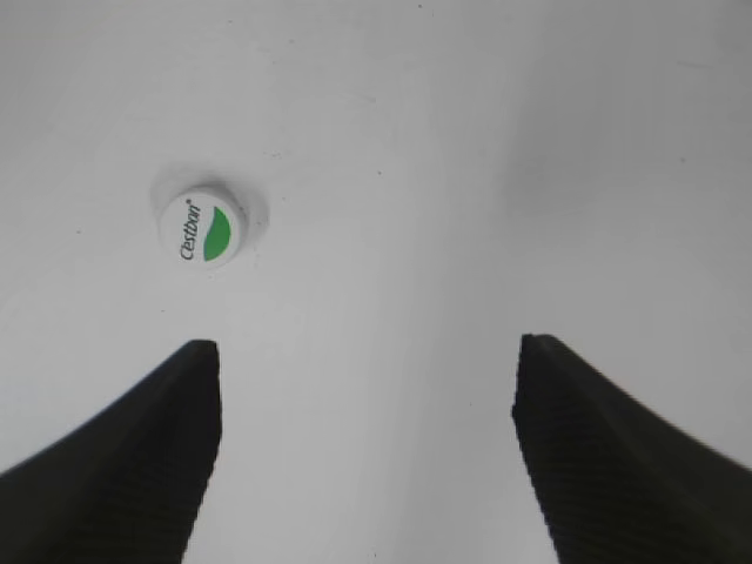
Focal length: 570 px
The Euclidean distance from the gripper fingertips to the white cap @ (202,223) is 12.0 centimeters.
